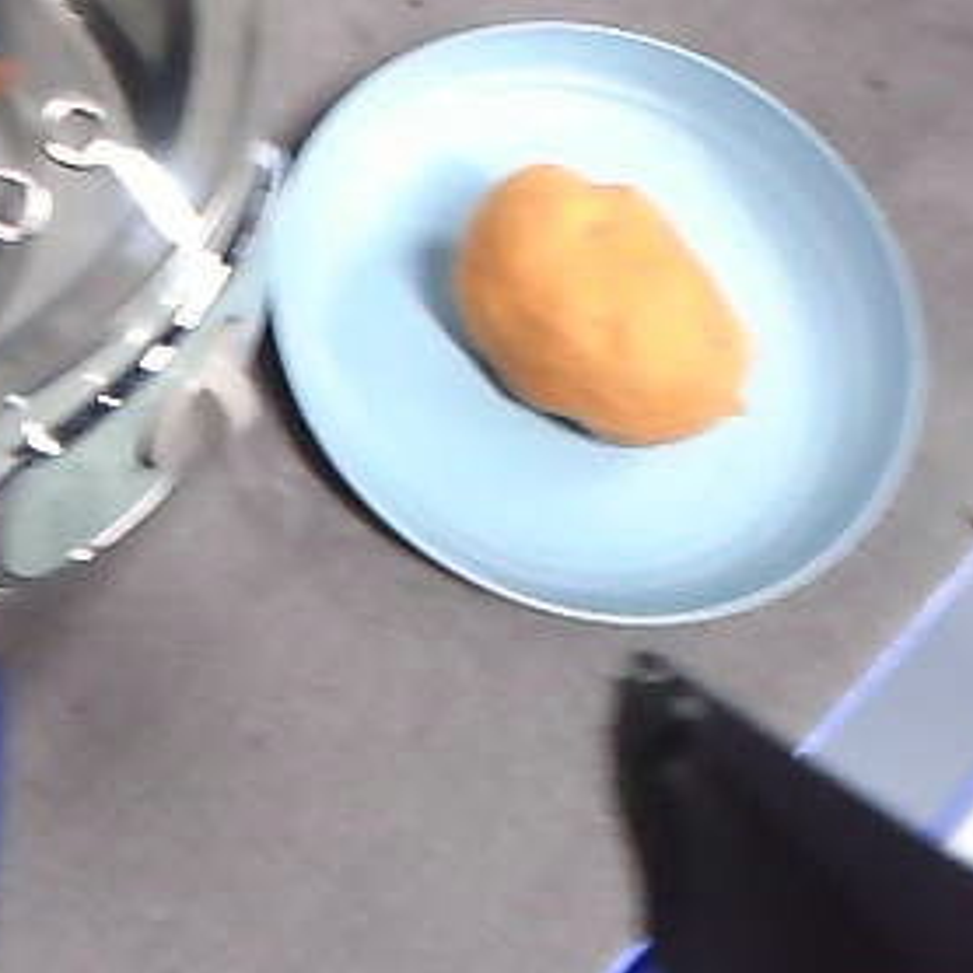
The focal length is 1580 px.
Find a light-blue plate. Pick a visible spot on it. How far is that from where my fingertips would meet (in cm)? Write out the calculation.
Where the fingertips would meet: pixel (308, 711), depth ≈ 13.3 cm
Light-blue plate: pixel (600, 530), depth ≈ 46.2 cm
Forward = object depth - fingertip depth = 46.2 - 13.3 = 32.9 cm
Right of the fingertips ≈ 8.5 cm
Down from the fingertips ≈ 1.4 cm
Distance = sqrt(forward^2 + right^2 + down^2) = sqrt(32.9^2 + 8.5^2 + 1.4^2) = 34.0 cm
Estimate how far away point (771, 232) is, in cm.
51.0
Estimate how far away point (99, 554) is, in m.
0.44
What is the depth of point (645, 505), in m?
0.47
